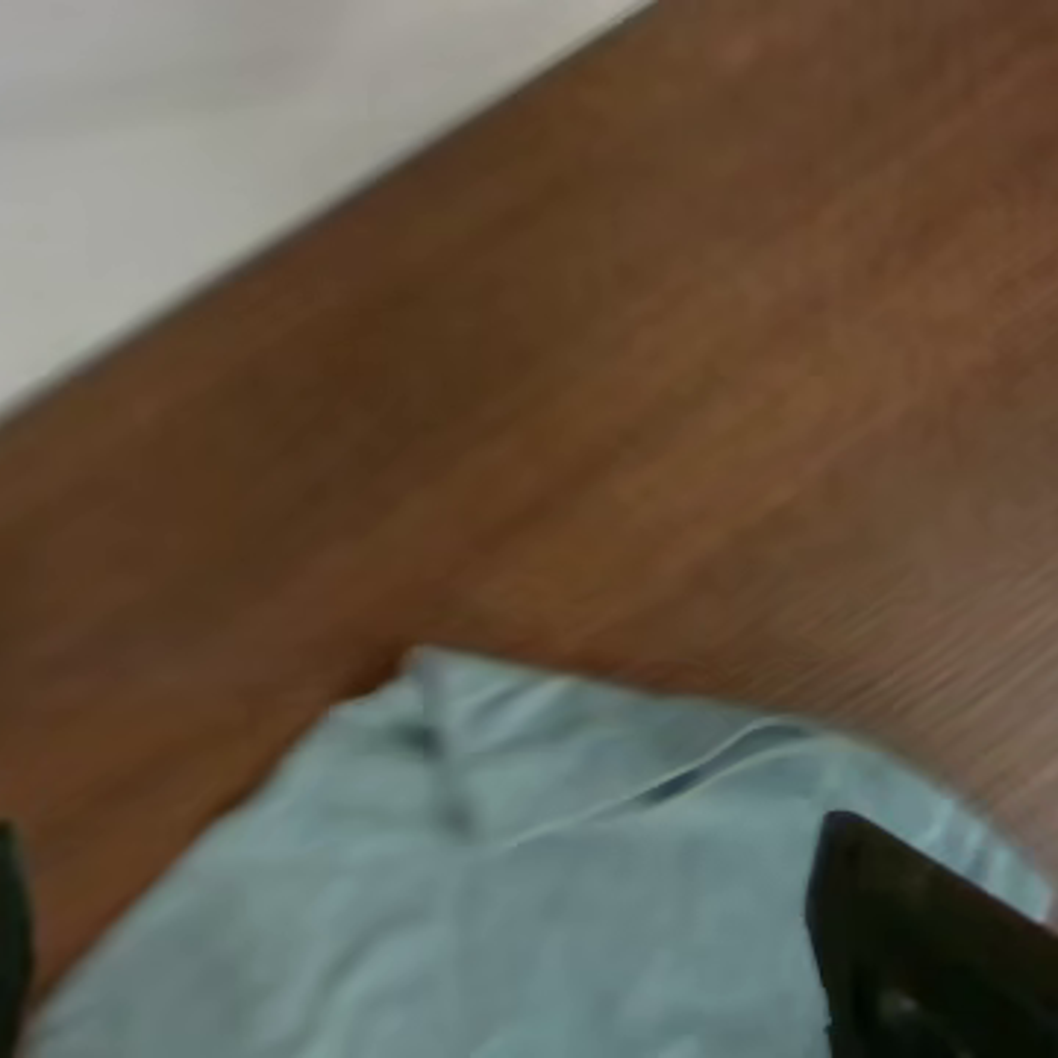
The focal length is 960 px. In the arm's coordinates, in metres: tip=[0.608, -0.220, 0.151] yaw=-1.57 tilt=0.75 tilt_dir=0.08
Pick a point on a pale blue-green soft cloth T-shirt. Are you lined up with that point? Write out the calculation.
Pale blue-green soft cloth T-shirt: pixel (498, 883)
Where the gripper would land if it went straight down: (463, 837)
Offset right in the image ≈ 0.009 m
Offset up in the image ≈ -0.011 m
Image right, in the arm's axes = (cos(yaw), sin(yaw)) = (cos(-1.57), sin(-1.57)) = (0.001, -1.000)
Image up, in the arm's axes = (-sin(yaw), cos(yaw)) = (1.000, 0.001)
Move = offset right * image right + offset up * image up = 0.009 * (0.001, -1.000) + (-0.011) * (1.000, 0.001) = (-0.011, -0.009) m
Goal = tip + move = (0.608, -0.220) + (-0.011, -0.009) = (0.597, -0.229) m
Distance to move = sqrt((-0.011)^2 + (-0.009)^2) = 0.014 m
Lined up (within 0.02 m)? 0.014 < 0.02, so yes
